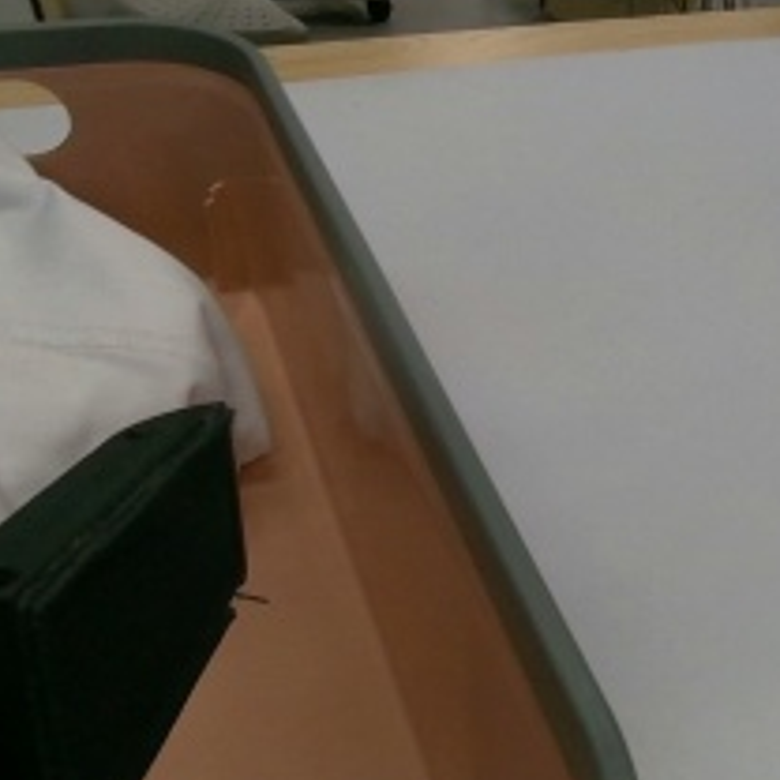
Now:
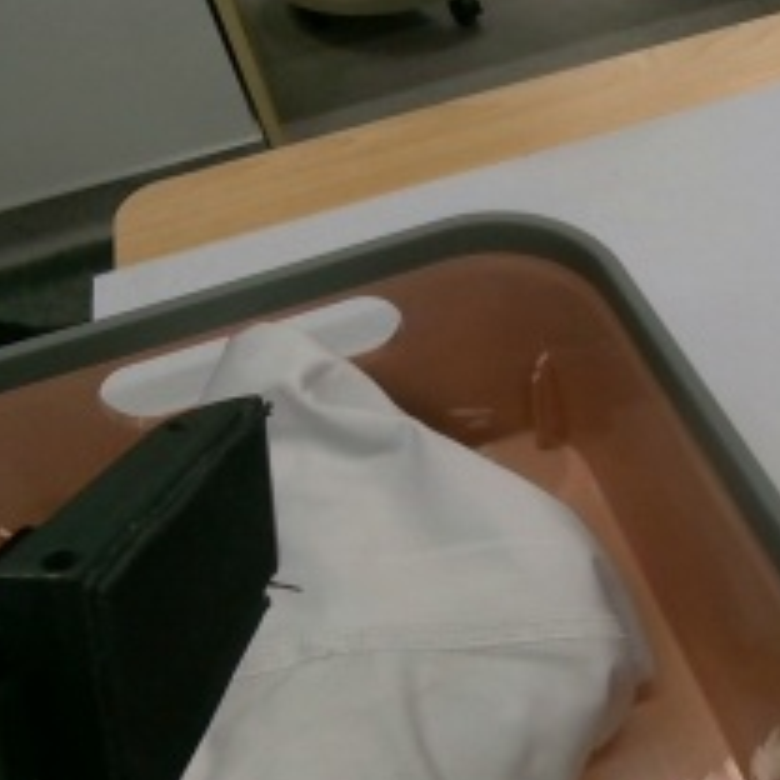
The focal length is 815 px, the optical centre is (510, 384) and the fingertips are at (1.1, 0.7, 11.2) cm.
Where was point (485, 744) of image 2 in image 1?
[37, 417]
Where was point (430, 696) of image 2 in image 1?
out of view
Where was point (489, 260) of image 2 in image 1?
[159, 69]
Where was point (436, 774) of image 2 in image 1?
out of view
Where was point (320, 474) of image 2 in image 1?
out of view
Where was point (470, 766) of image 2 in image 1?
[13, 432]
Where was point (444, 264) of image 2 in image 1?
[112, 65]
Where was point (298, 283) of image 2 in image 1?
out of view
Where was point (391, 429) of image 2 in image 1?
[24, 186]
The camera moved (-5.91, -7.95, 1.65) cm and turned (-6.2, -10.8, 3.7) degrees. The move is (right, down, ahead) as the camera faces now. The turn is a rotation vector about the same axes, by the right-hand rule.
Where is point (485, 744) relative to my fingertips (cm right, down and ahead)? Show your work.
Match in image 1: (37, 417)
Lens distortion: small
Without the rotation = (37, 417) rotated by (6.2, 10.8, -3.7) degrees = (224, 353)
Shift in y = 353 - 744 = -391 px
Pixels from centre = 353 - 384 = -31 px
Depth = (focal length · move down - pixels from centre · move ahead) / shift = (815 · (-7.95) - (-31) · 1.65) / (-391) = (-6479.25 - (-51.15)) / (-391) = -6428.1 / (-391) = 16.4 cm
Right of the camera = (x - centre x) · depth / focal length = (485 - 510) · 16.4 / 815 = -0.5 cm
Down from the camera = (y - centre y) · depth / focal length = (744 - 384) · 16.4 / 815 = 7.2 cm
From the fingertips = (right, down, depth) - fingertips = (-0.5, 7.2, 16.4) - (1.1, 0.7, 11.2) = (-1.6, 6.5, 5.2) cm
Between the fingers? no
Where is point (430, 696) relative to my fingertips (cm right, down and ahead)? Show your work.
Match in image 1: out of view, so can't triangulate
Depth by eye ≈ 16.5 cm
Right of the camera = (x - centre x) · depth / focal length = (430 - 510) · 16.5 / 815 = -1.6 cm
Down from the camera = (y - centre y) · depth / focal length = (696 - 384) · 16.5 / 815 = 6.3 cm
From the fingertips = (right, down, depth) - fingertips = (-1.6, 6.3, 16.5) - (1.1, 0.7, 11.2) = (-2.7, 5.6, 5.3) cm
Between the fingers? no
